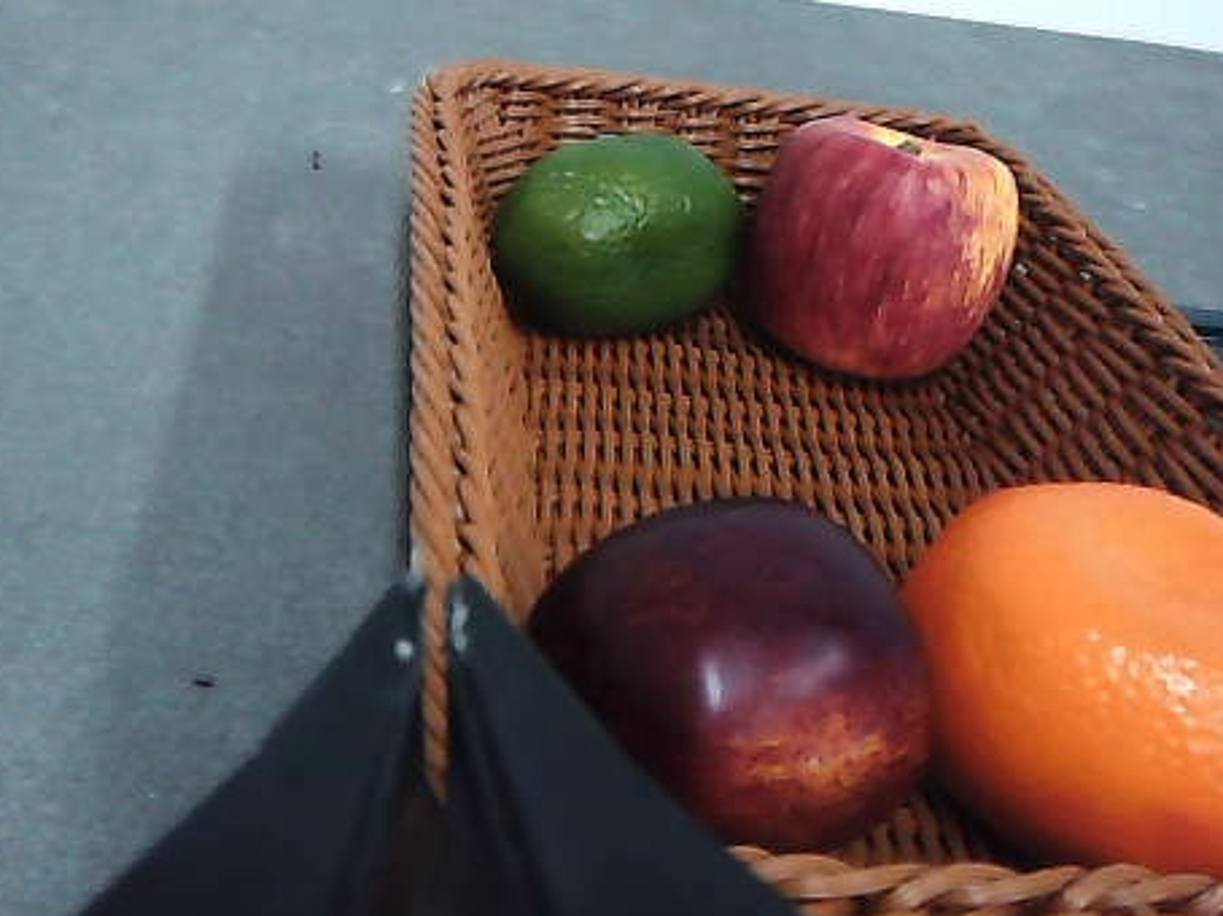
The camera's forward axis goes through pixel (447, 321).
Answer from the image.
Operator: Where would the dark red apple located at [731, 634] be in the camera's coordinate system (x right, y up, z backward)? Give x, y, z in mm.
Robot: [45, -50, -195]
